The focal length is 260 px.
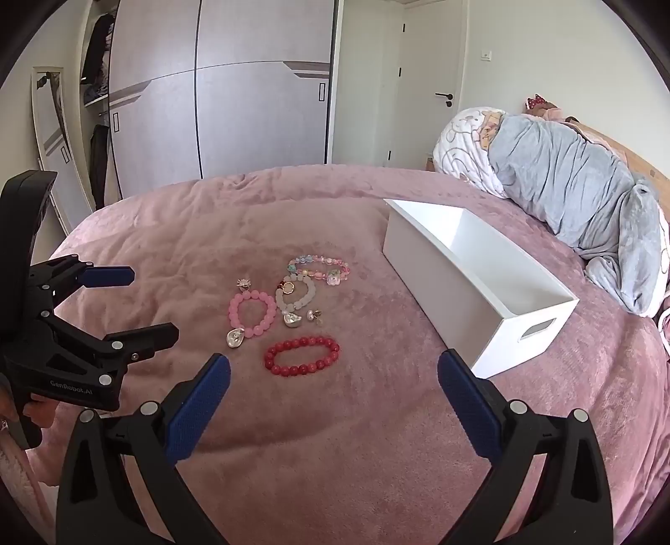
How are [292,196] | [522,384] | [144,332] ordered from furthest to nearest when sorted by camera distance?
[292,196]
[522,384]
[144,332]

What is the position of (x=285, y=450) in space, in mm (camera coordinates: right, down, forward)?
(-42, 146, 181)

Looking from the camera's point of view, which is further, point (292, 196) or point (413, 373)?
point (292, 196)

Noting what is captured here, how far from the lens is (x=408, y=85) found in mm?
1884

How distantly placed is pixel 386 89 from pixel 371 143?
0.626 m

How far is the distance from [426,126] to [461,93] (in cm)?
50.7

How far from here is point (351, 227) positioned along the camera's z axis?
1.602ft

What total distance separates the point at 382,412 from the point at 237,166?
70.04 inches

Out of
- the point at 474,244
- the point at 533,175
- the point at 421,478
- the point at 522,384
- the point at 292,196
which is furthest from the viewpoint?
the point at 533,175

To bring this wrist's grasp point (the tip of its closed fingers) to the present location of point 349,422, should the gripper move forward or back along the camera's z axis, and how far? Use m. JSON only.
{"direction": "forward", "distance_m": 0.077}

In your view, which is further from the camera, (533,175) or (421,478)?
(533,175)

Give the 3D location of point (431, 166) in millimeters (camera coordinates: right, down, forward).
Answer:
(641, -741, 1493)

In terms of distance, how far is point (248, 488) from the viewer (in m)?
0.148

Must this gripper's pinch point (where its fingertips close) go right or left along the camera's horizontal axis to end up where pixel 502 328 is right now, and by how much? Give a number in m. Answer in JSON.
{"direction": "right", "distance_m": 0.144}

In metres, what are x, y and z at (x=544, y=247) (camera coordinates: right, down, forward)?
(0.625, -0.093, 0.573)

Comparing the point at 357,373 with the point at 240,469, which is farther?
the point at 357,373

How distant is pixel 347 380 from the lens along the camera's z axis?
24.4 cm

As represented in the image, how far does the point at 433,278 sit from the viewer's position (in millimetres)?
300

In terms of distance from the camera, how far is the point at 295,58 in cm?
122.5

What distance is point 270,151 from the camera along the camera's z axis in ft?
5.238

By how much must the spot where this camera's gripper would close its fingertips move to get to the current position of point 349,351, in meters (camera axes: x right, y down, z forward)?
(0.015, 0.043, 0.146)

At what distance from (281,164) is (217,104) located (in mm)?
649

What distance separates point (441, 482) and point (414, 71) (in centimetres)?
272.2

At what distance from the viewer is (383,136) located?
7.870 ft

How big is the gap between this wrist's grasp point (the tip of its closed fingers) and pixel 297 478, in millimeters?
131

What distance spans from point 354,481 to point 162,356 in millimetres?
241

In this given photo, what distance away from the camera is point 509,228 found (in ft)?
2.043
